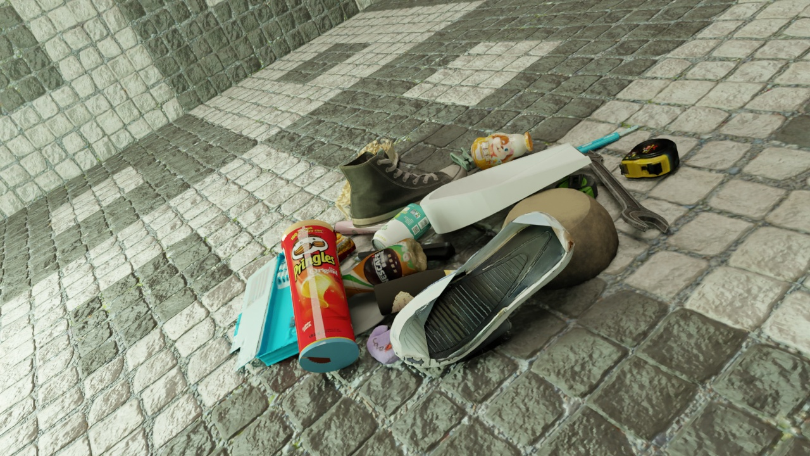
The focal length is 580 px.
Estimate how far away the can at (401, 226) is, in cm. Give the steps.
Edges: (374, 249), (422, 209)
Physical span parallel to the image plane ~ 10.6 cm
Apparent span = sqrt((422 - 374)**2 + (249 - 209)**2) = 62 px
Depth = focal length * physical span / apparent span = 580 * 10.6 / 62 = 99.2 cm
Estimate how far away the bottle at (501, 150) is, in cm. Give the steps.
Edges: (471, 156), (531, 137)
Physical span parallel to the image plane ~ 11.6 cm
Apparent span = sqrt((531 - 471)**2 + (156 - 137)**2) = 63 px
Depth = focal length * physical span / apparent span = 580 * 11.6 / 63 = 106.8 cm
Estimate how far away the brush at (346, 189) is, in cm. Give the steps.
Edges: (393, 140), (336, 207)
Physical span parallel to the image plane ~ 18.3 cm
Apparent span = sqrt((393 - 336)**2 + (207 - 140)**2) = 88 px
Depth = focal length * physical span / apparent span = 580 * 18.3 / 88 = 120.6 cm
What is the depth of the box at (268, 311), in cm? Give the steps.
Edges: (257, 270), (270, 365)
Physical span parallel to the image plane ~ 15.7 cm
Apparent span = sqrt((270 - 257)**2 + (365 - 270)**2) = 96 px
Depth = focal length * physical span / apparent span = 580 * 15.7 / 96 = 94.9 cm
